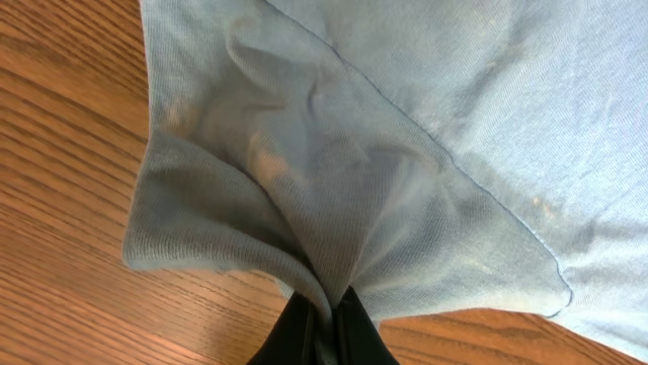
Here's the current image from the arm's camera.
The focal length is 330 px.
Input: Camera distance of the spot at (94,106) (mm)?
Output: Roughly 132 mm
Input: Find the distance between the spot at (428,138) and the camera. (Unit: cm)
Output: Roughly 13.5 cm
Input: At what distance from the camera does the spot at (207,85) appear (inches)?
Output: Roughly 4.9 in
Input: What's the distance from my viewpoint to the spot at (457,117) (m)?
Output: Roughly 0.132 m
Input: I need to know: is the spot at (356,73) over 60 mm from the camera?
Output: Yep
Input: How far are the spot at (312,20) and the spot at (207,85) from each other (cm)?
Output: Roughly 4.6 cm
